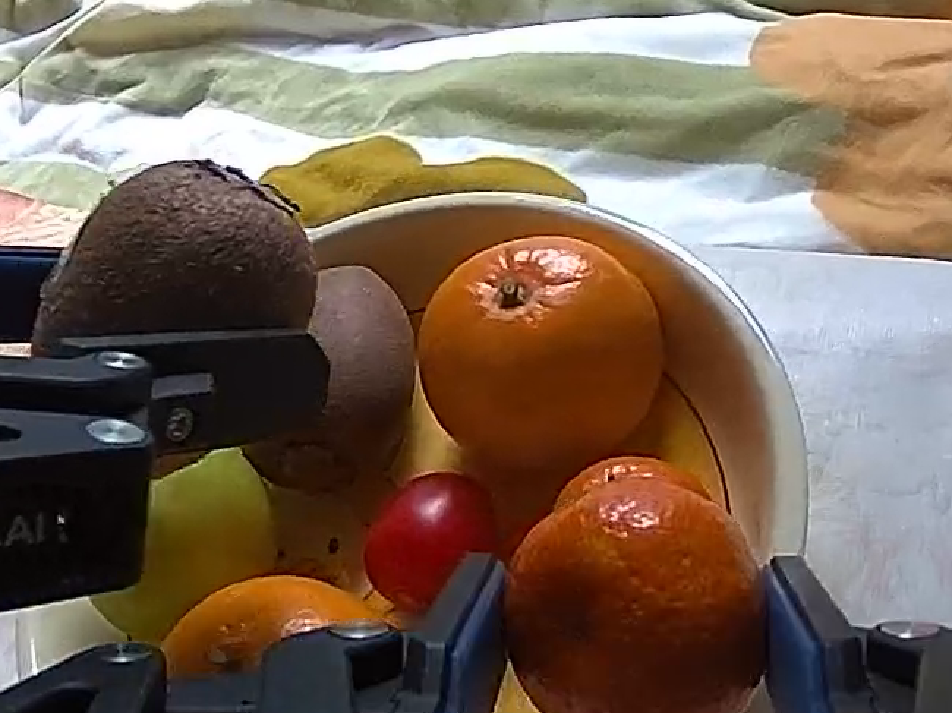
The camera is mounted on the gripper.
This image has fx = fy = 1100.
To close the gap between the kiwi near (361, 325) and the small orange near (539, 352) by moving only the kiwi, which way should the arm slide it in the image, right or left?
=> right
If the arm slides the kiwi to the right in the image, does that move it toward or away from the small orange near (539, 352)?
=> toward
